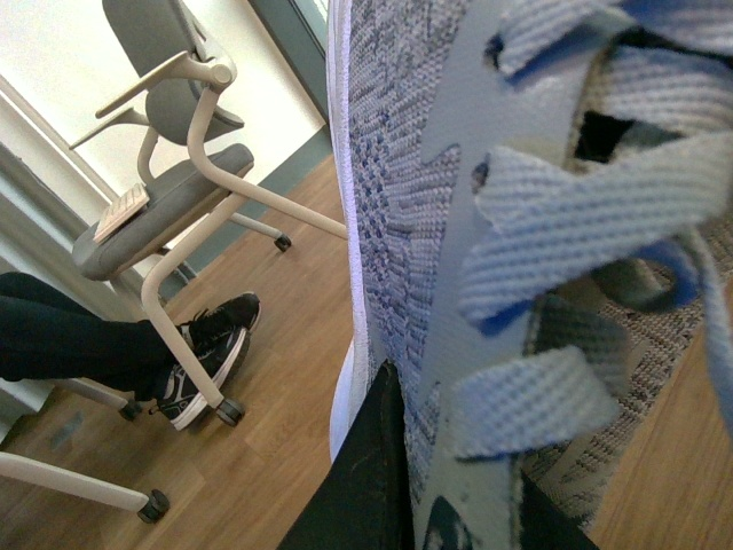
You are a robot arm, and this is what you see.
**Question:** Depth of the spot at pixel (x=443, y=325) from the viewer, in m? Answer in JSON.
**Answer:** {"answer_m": 0.06}

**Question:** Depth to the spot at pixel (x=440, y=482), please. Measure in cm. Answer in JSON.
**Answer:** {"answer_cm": 6}

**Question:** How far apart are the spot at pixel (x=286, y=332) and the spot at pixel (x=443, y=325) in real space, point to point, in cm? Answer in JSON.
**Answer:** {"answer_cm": 121}

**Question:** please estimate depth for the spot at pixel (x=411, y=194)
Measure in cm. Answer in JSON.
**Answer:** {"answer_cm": 7}

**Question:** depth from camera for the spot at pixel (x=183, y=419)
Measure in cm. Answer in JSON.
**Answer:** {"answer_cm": 102}

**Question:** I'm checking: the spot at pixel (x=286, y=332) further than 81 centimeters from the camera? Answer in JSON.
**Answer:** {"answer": true}

